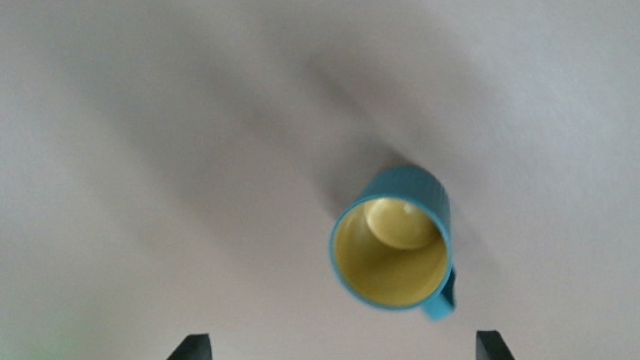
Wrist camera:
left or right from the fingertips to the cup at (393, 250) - Right.
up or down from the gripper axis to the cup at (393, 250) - Down.
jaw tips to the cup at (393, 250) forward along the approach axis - 207 millimeters.
